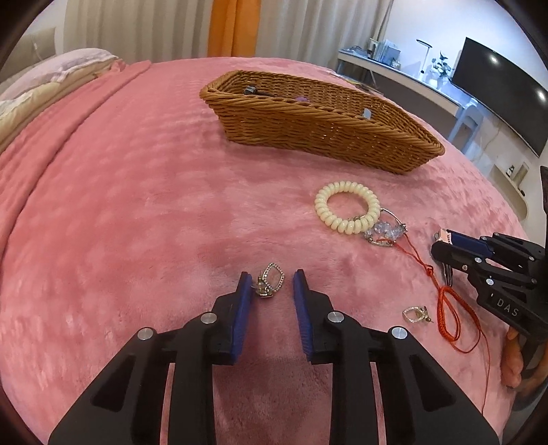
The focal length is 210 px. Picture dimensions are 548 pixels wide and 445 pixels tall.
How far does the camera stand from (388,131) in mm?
167

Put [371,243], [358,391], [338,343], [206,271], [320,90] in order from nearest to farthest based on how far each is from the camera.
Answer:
1. [358,391]
2. [338,343]
3. [206,271]
4. [371,243]
5. [320,90]

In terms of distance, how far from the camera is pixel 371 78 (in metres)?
1.732

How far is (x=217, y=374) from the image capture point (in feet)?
0.266

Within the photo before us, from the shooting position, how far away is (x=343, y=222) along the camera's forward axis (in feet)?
0.486

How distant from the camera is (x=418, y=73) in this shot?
4.030 ft

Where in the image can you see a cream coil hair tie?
(347, 207)

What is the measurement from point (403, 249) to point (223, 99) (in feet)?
0.651

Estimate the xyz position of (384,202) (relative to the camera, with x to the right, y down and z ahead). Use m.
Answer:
(0.107, -0.024, 0.185)

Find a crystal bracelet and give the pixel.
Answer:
(385,232)

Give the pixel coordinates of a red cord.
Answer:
(452,308)

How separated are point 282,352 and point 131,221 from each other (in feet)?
0.434

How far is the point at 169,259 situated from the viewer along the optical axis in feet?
0.384

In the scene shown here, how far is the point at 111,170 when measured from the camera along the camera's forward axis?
0.161 meters

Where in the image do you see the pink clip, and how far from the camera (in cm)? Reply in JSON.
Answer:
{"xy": [445, 236], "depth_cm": 15.0}

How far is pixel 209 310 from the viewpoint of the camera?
0.336ft

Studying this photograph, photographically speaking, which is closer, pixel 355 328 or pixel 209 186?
pixel 355 328

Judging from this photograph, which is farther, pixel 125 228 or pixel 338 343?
pixel 125 228

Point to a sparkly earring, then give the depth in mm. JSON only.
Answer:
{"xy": [269, 281], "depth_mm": 119}

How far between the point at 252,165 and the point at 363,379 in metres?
0.183

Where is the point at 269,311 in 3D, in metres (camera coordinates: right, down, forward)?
(-0.002, 0.046, 0.108)

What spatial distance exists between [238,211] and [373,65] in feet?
6.273

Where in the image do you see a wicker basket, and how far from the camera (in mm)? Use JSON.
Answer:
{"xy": [318, 132], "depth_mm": 193}
